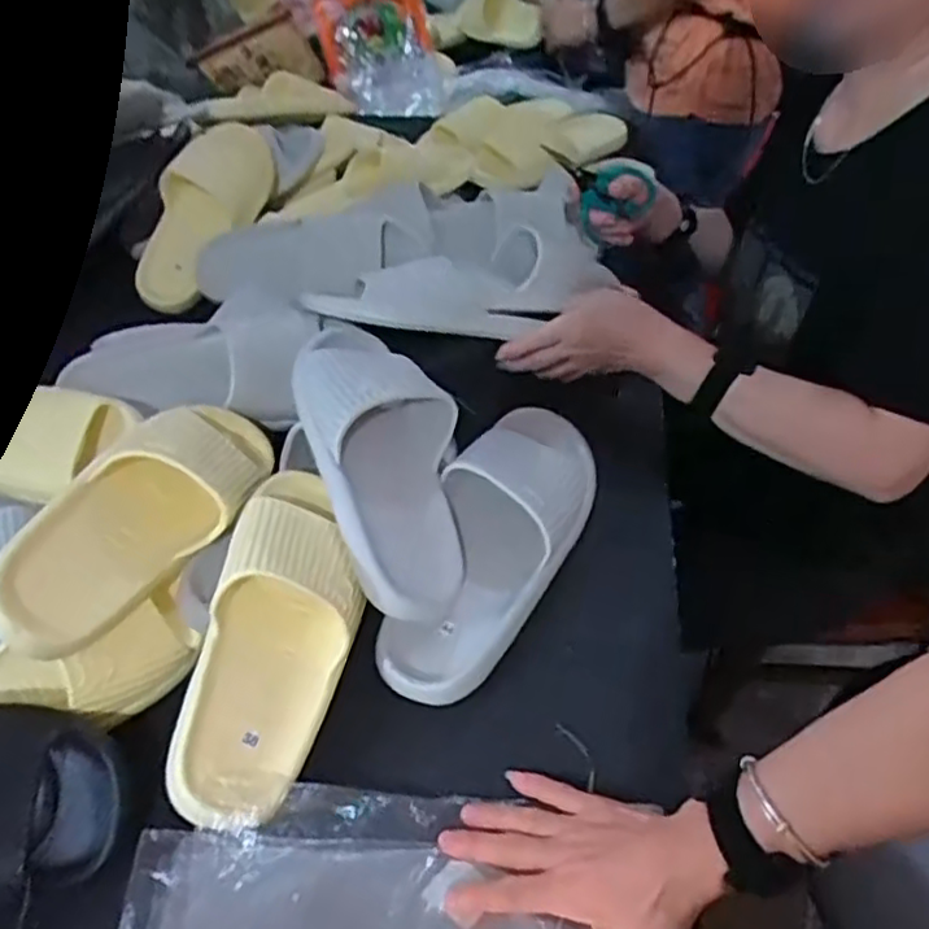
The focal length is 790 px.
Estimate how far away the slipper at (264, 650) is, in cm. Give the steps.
Edge pixels: (316, 476), (207, 828)
Real size parallel to the image plane ≈ 24.8 cm
Size in pixels = √((316 − 207)² + (828 − 476)²) = 368 px
Depth = focal length × real size / size in pixels = 790 × 24.8 / 368 = 53.2 cm
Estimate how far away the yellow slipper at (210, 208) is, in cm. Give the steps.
Edge pixels: (259, 127), (138, 294)
Real size parallel to the image plane ≈ 24.1 cm
Size in pixels = √((259 − 138)² + (294 − 127)²) = 206 px
Depth = focal length × real size / size in pixels = 790 × 24.1 / 206 = 92.4 cm
